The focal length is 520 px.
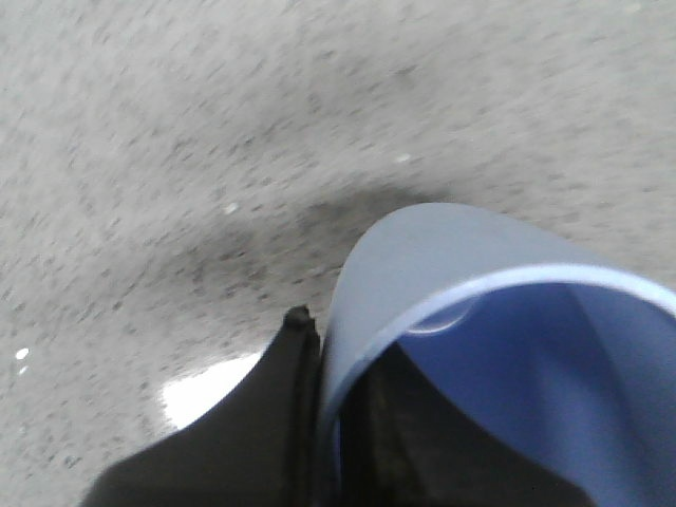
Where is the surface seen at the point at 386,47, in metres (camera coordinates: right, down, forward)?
(0.019, -0.075, 0.214)

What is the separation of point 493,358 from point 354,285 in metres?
0.070

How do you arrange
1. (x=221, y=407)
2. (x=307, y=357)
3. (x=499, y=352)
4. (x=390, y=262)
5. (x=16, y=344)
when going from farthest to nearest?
(x=16, y=344)
(x=499, y=352)
(x=390, y=262)
(x=307, y=357)
(x=221, y=407)

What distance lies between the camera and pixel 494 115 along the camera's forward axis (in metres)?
0.215

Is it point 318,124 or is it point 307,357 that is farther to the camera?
point 318,124

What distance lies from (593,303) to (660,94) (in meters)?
0.127

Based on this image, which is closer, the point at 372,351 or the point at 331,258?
the point at 372,351

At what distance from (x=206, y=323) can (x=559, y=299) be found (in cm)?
13.1

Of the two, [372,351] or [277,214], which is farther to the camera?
[277,214]

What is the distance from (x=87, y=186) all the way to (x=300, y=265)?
0.091 metres

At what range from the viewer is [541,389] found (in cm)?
15.1

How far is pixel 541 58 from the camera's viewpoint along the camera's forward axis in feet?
0.708

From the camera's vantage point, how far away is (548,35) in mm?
216

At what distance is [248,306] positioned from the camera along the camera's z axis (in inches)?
8.21

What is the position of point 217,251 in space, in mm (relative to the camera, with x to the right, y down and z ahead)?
(-49, 9, 209)

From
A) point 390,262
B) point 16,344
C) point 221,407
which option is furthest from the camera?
point 16,344

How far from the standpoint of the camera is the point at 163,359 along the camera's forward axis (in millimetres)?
207

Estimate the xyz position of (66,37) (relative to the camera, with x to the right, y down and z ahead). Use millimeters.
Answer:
(-110, -78, 210)

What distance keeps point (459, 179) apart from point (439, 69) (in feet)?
0.151

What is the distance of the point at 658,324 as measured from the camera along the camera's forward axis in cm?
11.6

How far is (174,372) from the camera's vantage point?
207 millimetres

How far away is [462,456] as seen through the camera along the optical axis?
6.3 centimetres

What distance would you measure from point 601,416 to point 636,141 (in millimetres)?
130
